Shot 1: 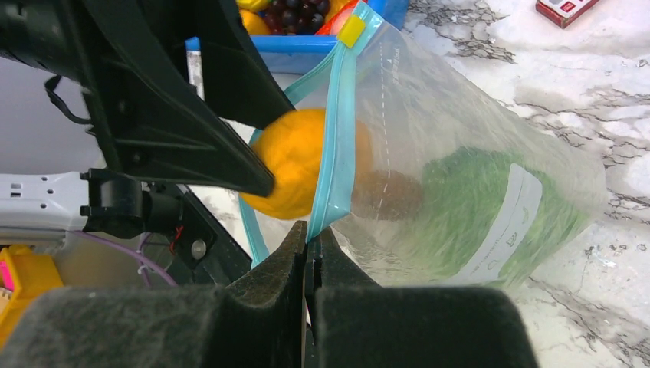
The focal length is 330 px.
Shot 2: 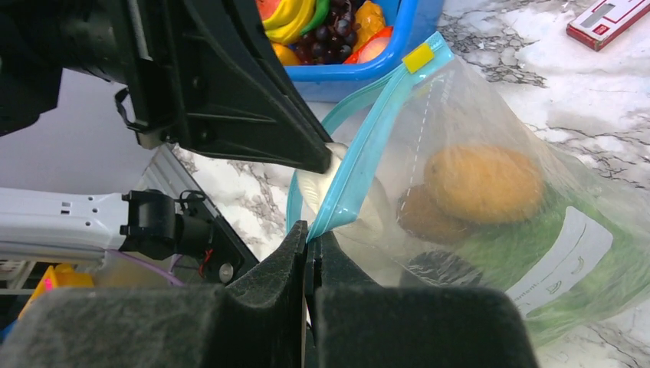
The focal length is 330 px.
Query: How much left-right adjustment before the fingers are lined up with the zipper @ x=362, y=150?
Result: 2.2 cm right, more or less.
